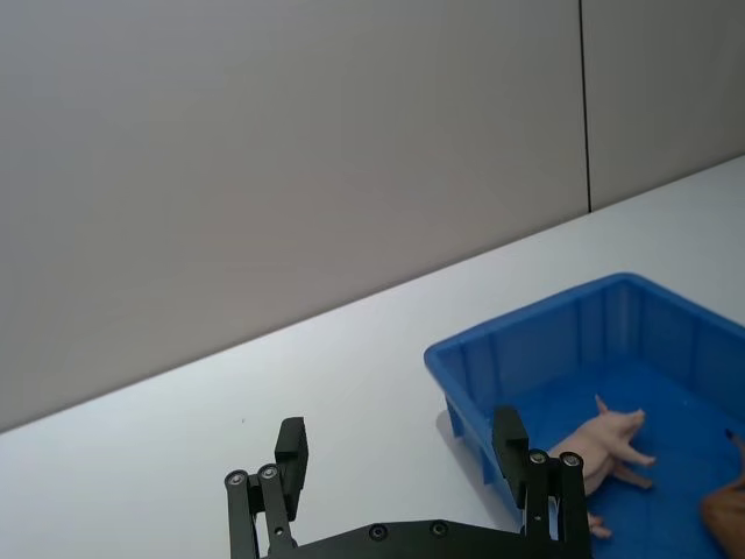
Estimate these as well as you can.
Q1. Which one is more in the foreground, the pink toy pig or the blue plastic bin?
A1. The pink toy pig, it seems.

